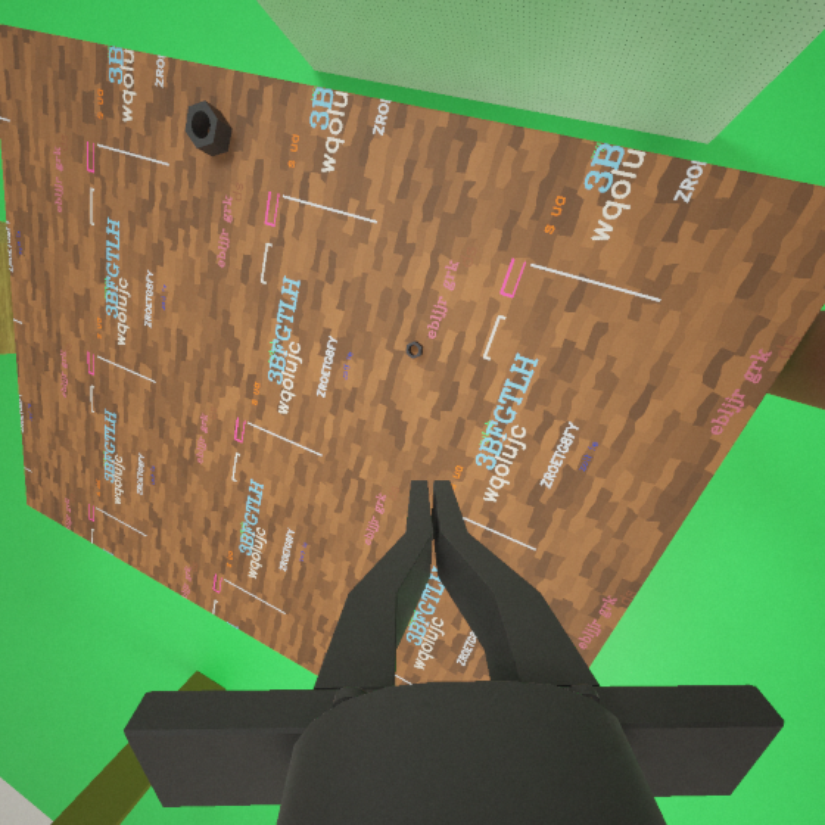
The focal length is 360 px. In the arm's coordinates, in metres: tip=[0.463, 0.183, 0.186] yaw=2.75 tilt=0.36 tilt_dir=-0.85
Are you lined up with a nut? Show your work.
Nut: at (408, 349)
Spot straight below the gripper: (492, 384)
Offset right in the picture: about -0.088 m
Offset up in the picture: about 0.032 m
Picture right, in the arm's axes = (cos(yaw), sin(yaw)) = (cos(2.75), sin(2.75)) = (-0.924, 0.382)
Picture up, in the arm's axes = (-sin(yaw), cos(yaw)) = (-0.382, -0.924)
Move = offset right * picture right + offset up * picture up = -0.088 * (-0.924, 0.382) + 0.032 * (-0.382, -0.924) = (0.069, -0.063) m
New position = tip + move = (0.463, 0.183) + (0.069, -0.063) = (0.532, 0.120) m
Distance to move = sqrt(0.069^2 + (-0.063)^2) = 0.093 m
Lined up (within 0.02 m)? 0.093 >= 0.02, so no
